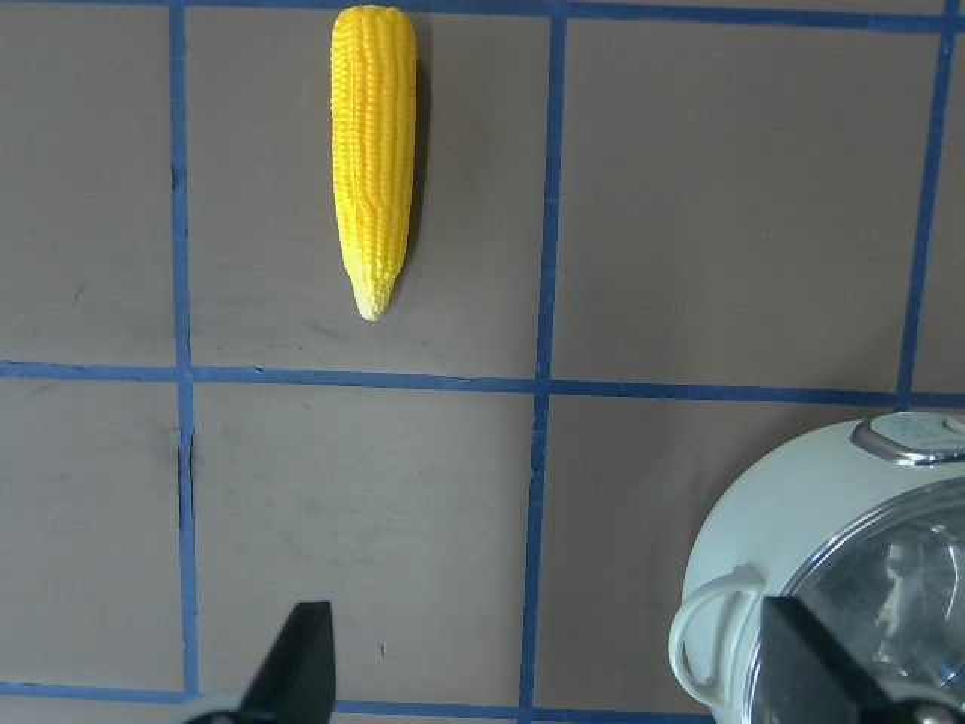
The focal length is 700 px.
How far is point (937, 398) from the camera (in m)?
0.461
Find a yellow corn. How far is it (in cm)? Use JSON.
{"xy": [373, 38], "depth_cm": 40.0}
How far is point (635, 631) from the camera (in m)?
0.486
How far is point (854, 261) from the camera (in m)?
0.449
